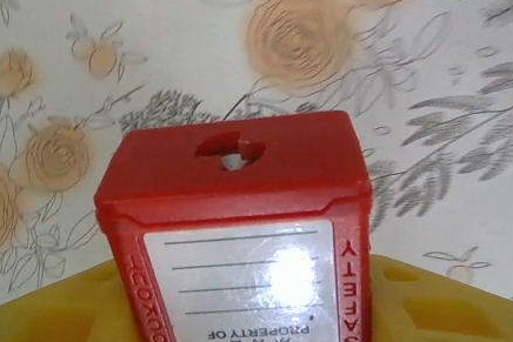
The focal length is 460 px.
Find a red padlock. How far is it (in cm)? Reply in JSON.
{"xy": [234, 222], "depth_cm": 6.3}
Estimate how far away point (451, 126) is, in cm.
16.6
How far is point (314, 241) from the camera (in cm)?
6.3
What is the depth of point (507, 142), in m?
0.163
